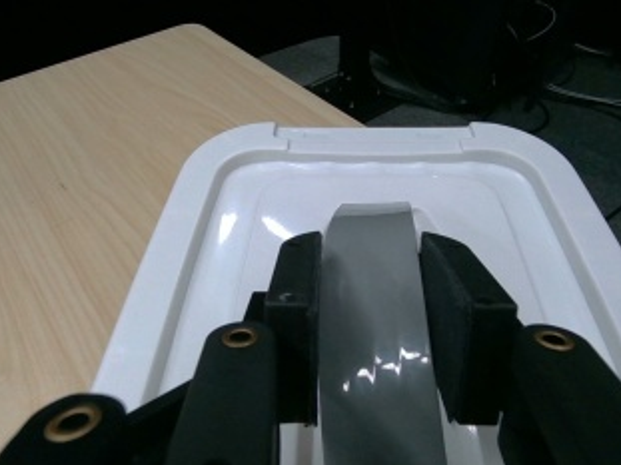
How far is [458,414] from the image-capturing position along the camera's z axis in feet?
0.242

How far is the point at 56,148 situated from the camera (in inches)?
16.55

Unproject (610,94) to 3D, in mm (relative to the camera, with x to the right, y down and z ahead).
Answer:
(1229, -566, 1725)

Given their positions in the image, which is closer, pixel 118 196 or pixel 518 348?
pixel 518 348

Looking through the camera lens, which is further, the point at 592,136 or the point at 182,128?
the point at 592,136

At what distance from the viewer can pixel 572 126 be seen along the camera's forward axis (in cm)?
159.0

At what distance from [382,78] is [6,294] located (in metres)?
1.567

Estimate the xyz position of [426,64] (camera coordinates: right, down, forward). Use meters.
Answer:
(0.421, -0.609, 1.561)

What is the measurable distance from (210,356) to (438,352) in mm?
43

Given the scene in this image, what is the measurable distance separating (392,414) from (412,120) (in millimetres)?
1644

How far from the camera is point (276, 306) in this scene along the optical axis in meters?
0.071

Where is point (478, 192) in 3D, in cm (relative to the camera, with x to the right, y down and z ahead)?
(7.3, -1.7, 18.7)

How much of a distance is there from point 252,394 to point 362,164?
0.151 m

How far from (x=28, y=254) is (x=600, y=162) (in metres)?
1.673

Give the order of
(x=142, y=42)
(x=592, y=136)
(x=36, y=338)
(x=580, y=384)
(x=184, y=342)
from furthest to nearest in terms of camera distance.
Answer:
1. (x=592, y=136)
2. (x=142, y=42)
3. (x=36, y=338)
4. (x=184, y=342)
5. (x=580, y=384)

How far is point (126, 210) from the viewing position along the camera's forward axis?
0.362 meters

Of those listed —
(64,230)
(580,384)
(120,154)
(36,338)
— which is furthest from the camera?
(120,154)

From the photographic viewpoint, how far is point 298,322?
0.235ft

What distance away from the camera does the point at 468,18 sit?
4.554 ft

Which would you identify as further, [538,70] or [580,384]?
[538,70]

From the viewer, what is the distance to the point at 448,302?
7.8 cm

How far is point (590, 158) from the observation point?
1468 millimetres

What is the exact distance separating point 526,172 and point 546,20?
175.9cm
